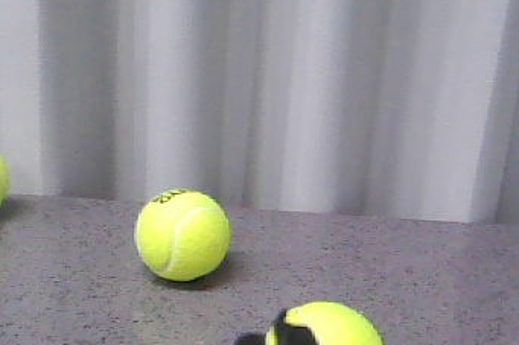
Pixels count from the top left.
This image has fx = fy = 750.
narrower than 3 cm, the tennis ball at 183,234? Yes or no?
No
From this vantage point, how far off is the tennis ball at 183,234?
20.2 in
